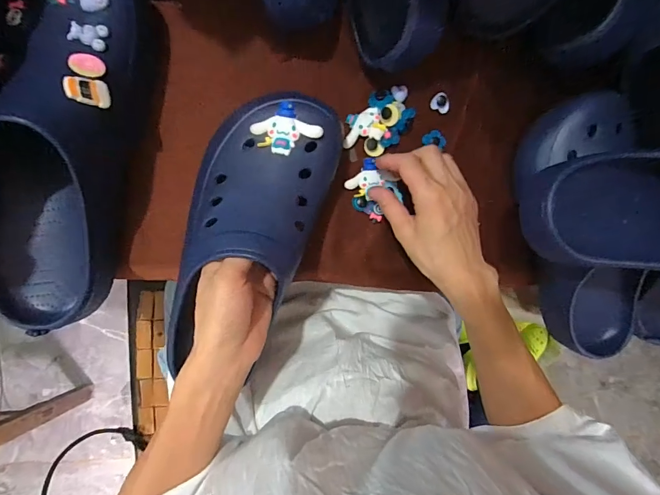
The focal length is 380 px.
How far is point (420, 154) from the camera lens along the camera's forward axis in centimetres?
34.6

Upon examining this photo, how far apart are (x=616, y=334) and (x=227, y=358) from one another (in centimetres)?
41.7

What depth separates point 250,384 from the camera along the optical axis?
1.351 ft

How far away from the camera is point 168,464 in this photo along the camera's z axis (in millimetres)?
294

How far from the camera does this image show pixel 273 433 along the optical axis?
0.31m

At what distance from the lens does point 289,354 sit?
0.43m

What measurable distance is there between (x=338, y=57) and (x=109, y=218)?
27.3cm

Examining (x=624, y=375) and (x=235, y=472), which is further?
(x=624, y=375)

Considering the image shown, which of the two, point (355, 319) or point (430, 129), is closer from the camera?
point (430, 129)

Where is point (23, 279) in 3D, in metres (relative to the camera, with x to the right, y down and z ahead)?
(-0.271, 0.028, 0.337)

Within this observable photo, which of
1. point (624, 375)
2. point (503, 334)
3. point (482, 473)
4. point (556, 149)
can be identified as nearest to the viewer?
point (482, 473)

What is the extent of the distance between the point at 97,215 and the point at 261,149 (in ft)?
0.50

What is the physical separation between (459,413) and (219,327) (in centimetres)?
35.2

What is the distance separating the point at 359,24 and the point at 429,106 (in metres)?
0.11

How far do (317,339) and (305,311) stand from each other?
0.185 feet

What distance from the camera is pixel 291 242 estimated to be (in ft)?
1.01

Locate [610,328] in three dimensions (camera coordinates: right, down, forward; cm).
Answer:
(30.9, 8.9, 42.0)

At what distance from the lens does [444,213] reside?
0.32m

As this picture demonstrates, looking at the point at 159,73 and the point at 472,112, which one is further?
the point at 472,112

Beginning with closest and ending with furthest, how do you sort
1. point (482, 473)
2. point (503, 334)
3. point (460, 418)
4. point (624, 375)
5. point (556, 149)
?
point (482, 473) → point (503, 334) → point (556, 149) → point (460, 418) → point (624, 375)

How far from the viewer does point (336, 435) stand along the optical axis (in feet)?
1.06

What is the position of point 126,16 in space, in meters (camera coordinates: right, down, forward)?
(-0.163, -0.185, 0.305)

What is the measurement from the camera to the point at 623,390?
1232 millimetres
